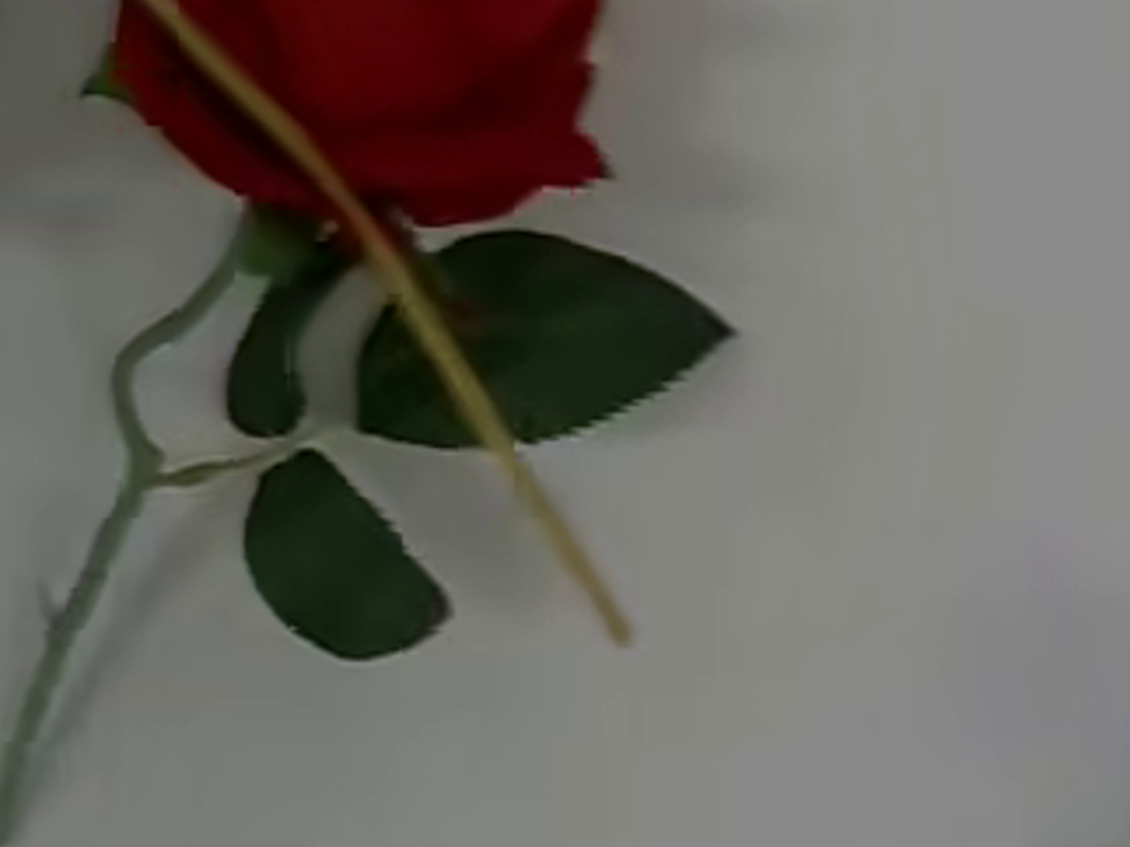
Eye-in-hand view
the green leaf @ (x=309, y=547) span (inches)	1.6
